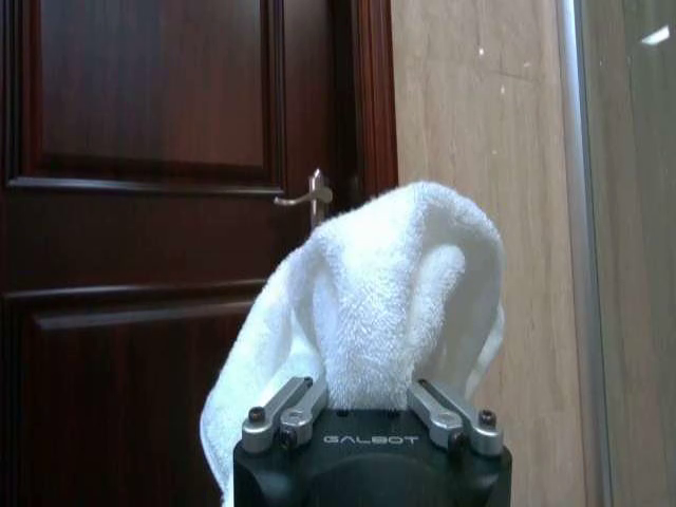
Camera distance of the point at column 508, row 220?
It's roughly 77.6 cm from the lens.
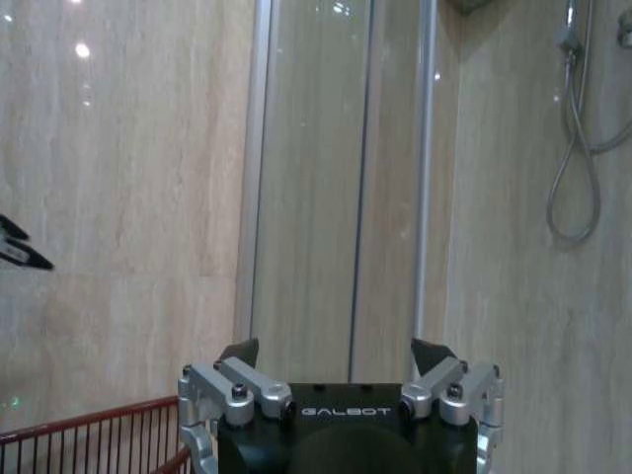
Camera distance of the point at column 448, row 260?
It's roughly 125.0 cm from the lens.
